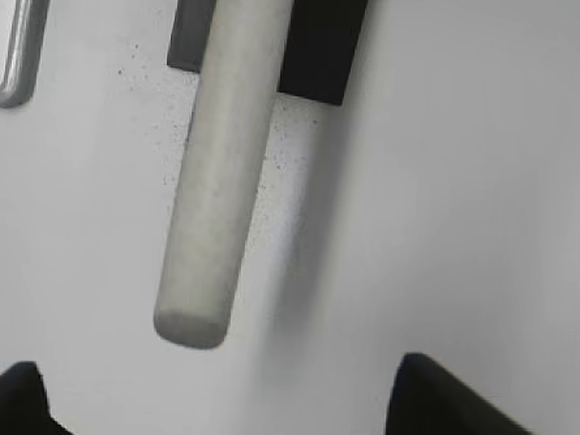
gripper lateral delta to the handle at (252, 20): 0.008 metres to the right
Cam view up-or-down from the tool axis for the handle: up
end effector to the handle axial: 0.050 metres
